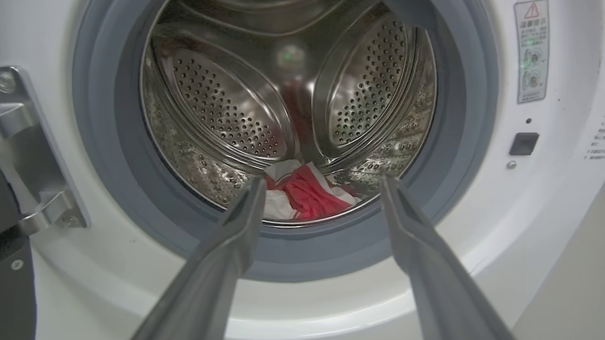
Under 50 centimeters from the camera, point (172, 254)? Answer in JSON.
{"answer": true}
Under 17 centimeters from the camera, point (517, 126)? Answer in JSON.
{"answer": false}
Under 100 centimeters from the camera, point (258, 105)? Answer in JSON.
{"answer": true}
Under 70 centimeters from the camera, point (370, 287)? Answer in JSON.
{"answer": true}
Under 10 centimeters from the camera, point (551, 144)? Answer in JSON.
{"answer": false}
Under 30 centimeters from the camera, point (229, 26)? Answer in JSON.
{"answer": false}
